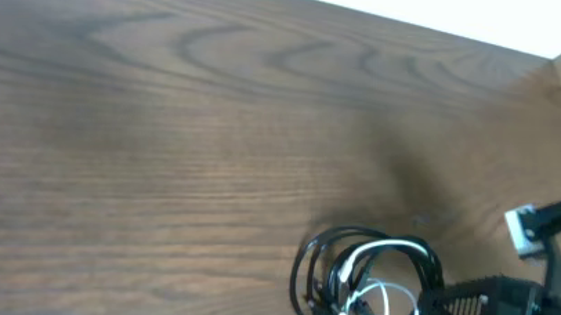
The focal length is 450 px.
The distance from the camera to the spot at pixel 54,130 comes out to 394 mm.
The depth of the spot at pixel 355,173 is 524 mm.
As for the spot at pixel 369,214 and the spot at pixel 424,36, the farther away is the spot at pixel 424,36.
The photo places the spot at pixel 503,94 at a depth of 752 mm.
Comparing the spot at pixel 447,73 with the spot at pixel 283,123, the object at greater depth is the spot at pixel 447,73.
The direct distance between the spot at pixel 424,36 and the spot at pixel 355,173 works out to 308 mm.
